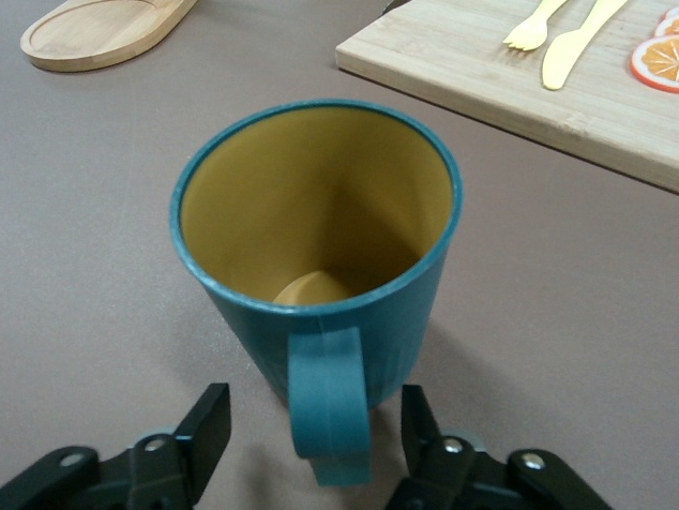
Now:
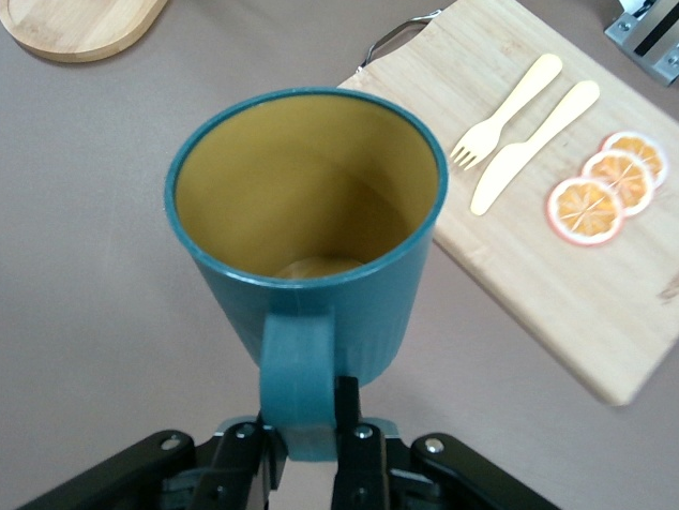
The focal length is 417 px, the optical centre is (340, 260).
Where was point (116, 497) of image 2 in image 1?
on the gripper
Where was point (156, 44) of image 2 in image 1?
[172, 46]
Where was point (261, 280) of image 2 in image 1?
moved
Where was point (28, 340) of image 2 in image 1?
[20, 305]
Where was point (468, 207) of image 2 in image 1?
[540, 85]
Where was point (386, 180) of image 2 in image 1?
moved
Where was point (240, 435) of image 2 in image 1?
on the gripper
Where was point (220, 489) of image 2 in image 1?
on the gripper
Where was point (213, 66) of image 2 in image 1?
[230, 50]
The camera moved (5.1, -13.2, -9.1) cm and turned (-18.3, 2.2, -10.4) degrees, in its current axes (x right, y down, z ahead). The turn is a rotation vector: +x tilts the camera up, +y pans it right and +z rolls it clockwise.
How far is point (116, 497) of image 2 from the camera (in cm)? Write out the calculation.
Match in image 1: it moves with the camera, so can't triangulate
Depth ≈ 9.2 cm
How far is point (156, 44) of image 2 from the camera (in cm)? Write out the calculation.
Match in image 1: (172, 46)
Lens distortion: small
Corrected for the turn = (172, 46) rotated by (18.3, -2.2, 10.4) degrees = (170, -212)
Disparity in y = -212 - 44 = -256 px
Pixels from centre = -212 - 260 = -472 px
Depth = (focal length * move down - pixels from centre * move ahead) / disparity = (417 * (-13.2) - (-472) * (-9.1)) / (-256) = (-5504.4 - 4295.2) / (-256) = -9799.6 / (-256) = 38.3 cm
